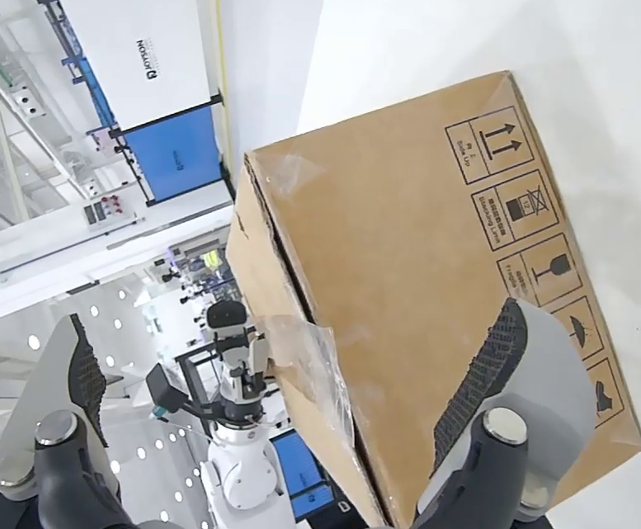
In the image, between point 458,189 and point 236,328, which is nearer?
point 458,189

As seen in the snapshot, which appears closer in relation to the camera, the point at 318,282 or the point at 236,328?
the point at 318,282

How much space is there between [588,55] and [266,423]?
500 millimetres

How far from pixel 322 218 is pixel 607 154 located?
144mm

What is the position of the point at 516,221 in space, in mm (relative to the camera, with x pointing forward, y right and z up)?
(219, 102, 23)

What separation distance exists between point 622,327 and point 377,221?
156mm

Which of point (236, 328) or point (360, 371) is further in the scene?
point (236, 328)

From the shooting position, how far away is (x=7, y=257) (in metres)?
3.793

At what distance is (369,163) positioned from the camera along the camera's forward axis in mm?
197

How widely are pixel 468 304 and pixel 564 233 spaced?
0.076 m

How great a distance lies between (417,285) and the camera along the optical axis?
198mm

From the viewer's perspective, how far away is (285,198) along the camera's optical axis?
0.608ft

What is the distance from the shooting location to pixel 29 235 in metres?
3.937

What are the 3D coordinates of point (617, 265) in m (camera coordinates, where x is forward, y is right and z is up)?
(0.217, 0.156, 0.000)

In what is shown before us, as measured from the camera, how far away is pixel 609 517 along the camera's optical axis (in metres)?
0.279

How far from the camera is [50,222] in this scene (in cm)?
405.8

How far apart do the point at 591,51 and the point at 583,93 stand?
1.9cm

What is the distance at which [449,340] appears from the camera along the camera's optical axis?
20.0cm

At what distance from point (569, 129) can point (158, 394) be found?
0.465 metres

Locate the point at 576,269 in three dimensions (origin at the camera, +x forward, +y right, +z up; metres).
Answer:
(0.229, 0.141, -0.003)

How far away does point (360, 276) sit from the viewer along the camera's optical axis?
19.1cm
